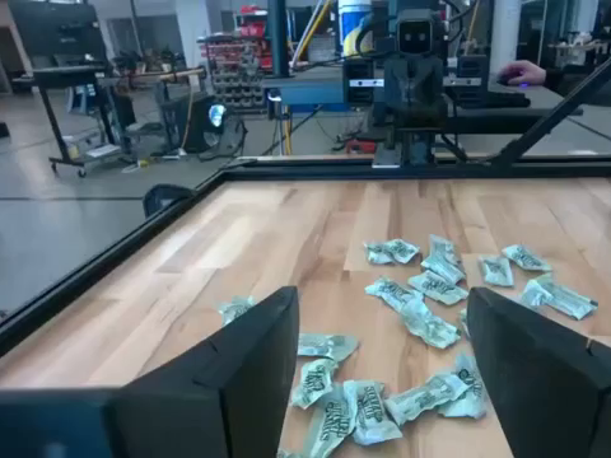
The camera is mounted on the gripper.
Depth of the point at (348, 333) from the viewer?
33.0 centimetres or so.
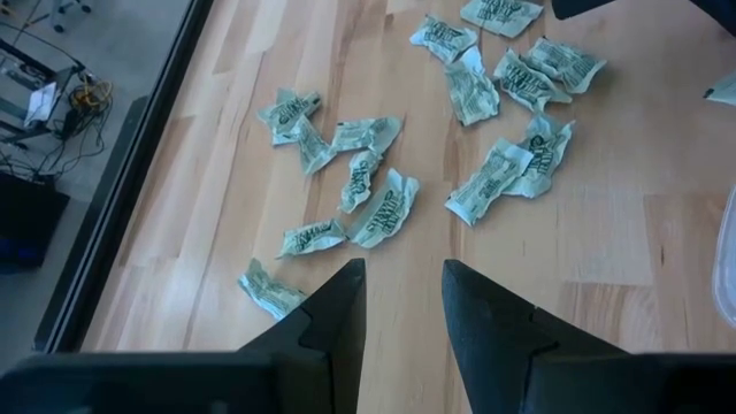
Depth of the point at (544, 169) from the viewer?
21.7 centimetres or so.
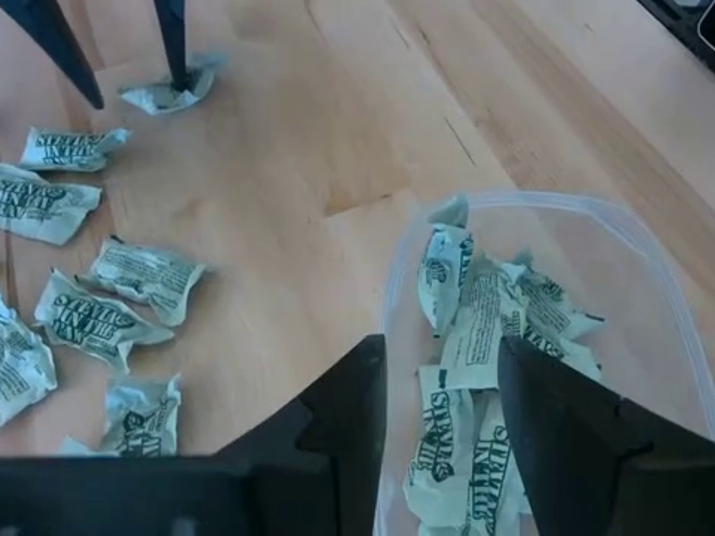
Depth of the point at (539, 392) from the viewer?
7.8 centimetres or so.
